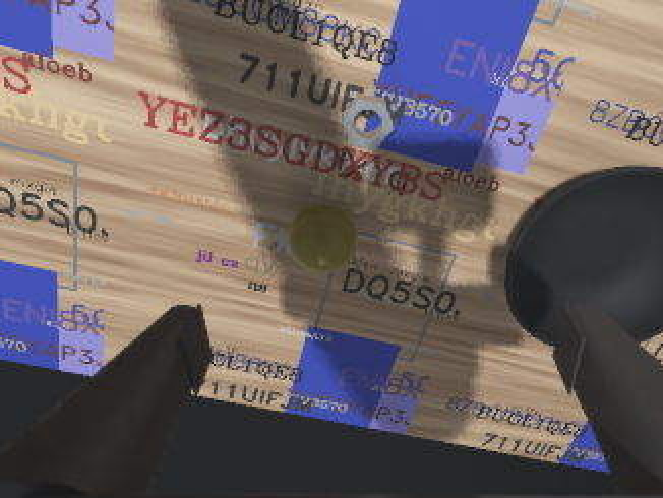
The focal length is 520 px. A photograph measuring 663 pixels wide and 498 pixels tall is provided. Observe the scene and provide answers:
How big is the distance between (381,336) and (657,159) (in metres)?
0.216

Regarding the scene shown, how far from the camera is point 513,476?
70.23 inches

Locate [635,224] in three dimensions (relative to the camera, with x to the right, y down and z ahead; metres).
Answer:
(0.197, -0.015, 0.323)

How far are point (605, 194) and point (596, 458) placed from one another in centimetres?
25.8

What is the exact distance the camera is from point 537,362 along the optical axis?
388 millimetres

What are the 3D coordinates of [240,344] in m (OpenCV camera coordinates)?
(-0.066, 0.072, 0.393)

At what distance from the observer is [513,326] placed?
372 millimetres

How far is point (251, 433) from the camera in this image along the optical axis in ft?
5.677

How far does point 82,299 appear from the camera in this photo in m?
0.380

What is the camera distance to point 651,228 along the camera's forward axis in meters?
0.323

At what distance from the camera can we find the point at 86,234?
0.354 meters

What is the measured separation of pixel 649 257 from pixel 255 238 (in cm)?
26.1

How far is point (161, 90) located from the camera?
30.5cm
